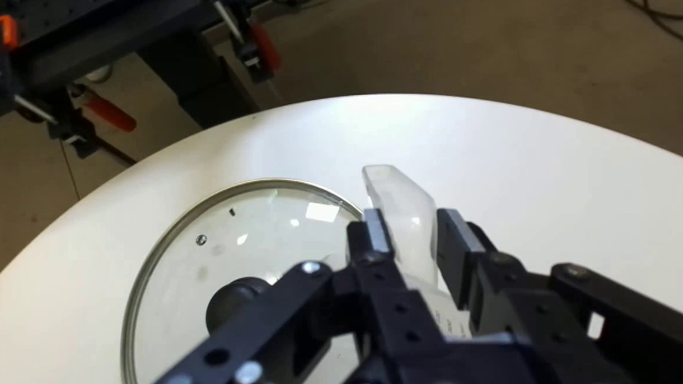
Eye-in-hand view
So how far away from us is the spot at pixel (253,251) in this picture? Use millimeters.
Roughly 384 mm.
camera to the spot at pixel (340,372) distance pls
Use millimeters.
The spot at pixel (340,372) sits about 333 mm away.
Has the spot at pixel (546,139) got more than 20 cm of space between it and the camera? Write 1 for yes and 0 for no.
1
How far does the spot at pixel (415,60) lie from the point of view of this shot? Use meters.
It's about 1.449 m away.
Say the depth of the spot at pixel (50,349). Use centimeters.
Somewhere near 39.6 cm.
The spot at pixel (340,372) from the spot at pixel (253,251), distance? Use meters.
It's about 0.127 m.
